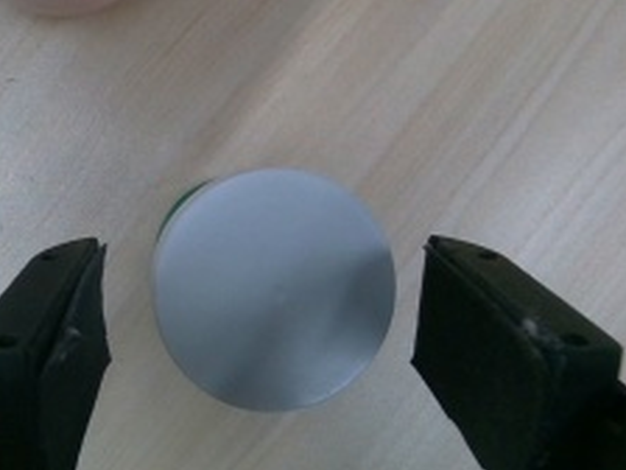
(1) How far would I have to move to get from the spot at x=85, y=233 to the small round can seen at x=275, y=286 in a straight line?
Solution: roughly 2.5 inches
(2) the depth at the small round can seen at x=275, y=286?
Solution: roughly 3.9 inches
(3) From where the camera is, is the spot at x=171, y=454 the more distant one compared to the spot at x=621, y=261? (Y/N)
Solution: N
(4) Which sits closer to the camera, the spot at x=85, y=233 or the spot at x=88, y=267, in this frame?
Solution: the spot at x=88, y=267
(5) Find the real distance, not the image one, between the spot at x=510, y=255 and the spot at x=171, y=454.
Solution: roughly 4.0 inches
